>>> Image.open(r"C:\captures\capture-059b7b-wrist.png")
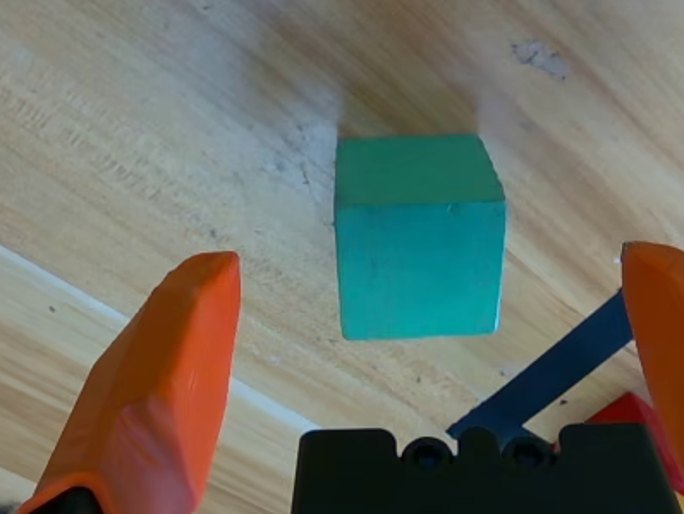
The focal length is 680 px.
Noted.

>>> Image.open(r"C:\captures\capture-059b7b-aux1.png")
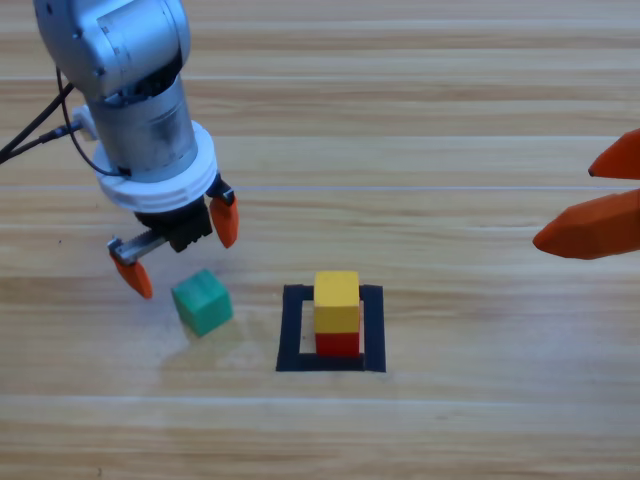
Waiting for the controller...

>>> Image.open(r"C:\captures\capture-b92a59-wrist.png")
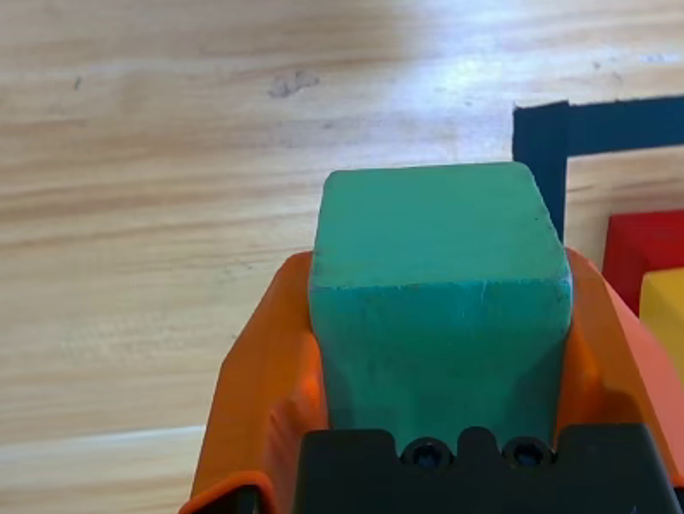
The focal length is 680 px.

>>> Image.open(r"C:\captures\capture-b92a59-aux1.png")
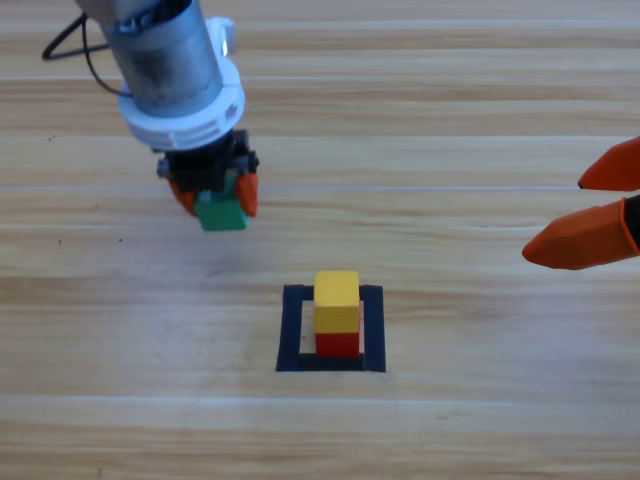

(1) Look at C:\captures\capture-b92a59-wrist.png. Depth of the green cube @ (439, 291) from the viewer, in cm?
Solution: Depth: 10.4 centimeters.
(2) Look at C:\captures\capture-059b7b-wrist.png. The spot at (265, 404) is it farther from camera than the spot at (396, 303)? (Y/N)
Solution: Y
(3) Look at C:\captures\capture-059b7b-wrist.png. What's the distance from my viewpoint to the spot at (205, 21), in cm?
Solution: Somewhere near 17.3 centimeters.
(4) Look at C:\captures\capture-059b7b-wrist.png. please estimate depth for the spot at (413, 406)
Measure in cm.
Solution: The depth is 24.5 centimeters.
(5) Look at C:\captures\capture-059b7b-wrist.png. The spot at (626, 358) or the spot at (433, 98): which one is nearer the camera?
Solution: The nearer one is the spot at (433, 98).
